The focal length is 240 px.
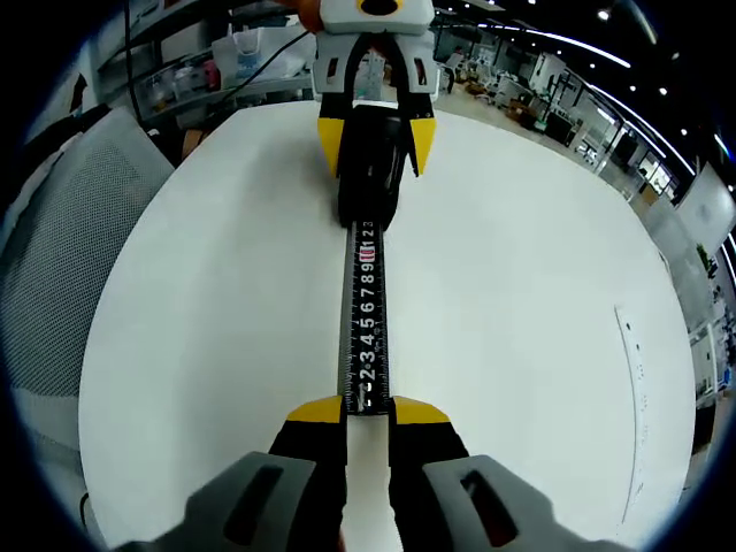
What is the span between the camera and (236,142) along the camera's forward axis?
268 millimetres

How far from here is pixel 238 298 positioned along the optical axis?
0.493ft

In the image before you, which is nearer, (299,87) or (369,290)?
(369,290)

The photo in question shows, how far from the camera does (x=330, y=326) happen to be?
0.149 m

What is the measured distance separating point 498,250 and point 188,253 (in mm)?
277

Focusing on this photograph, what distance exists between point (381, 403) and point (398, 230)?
134 millimetres

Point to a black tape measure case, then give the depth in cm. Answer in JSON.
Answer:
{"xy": [370, 174], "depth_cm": 15.1}

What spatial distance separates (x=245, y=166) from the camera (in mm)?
233

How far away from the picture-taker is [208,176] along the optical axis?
0.726ft

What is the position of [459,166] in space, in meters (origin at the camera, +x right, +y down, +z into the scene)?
(0.111, -0.151, 0.273)

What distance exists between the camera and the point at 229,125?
306 millimetres

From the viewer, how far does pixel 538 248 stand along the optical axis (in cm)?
21.1

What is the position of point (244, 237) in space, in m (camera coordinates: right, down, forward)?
(-0.106, -0.038, 0.178)

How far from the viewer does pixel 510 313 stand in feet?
0.548

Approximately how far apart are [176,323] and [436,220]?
0.758ft

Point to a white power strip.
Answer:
(638, 390)

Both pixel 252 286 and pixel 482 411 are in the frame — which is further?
pixel 252 286

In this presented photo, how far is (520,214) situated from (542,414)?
0.213 metres

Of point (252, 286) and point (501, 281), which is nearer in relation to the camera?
point (252, 286)
